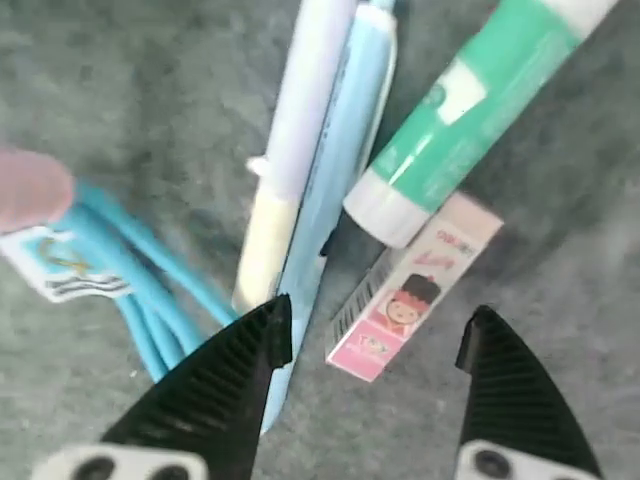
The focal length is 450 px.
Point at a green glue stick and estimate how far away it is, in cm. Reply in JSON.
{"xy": [505, 64], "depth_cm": 9.7}
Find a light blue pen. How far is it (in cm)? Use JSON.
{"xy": [365, 72], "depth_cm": 10.8}
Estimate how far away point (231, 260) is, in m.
0.136
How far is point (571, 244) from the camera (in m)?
0.130
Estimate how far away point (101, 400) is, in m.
0.160
